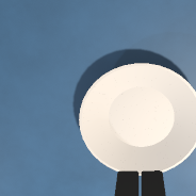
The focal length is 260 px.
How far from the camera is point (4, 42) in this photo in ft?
1.05

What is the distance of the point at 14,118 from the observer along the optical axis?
355mm

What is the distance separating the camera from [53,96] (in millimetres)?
336

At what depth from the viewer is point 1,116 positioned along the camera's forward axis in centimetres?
35.7

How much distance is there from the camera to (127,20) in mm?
290

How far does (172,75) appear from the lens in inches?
11.05
